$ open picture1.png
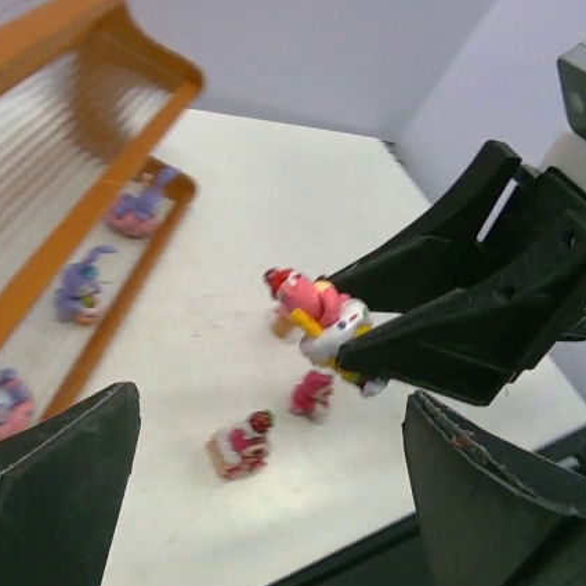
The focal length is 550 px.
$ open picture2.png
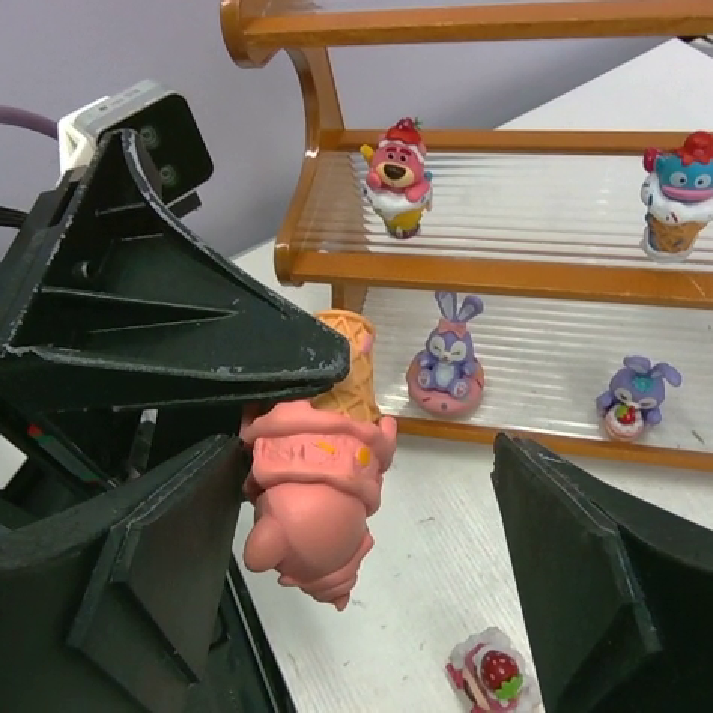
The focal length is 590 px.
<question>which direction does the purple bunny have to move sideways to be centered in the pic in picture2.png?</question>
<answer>left</answer>
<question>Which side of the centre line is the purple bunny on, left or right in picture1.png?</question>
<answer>left</answer>
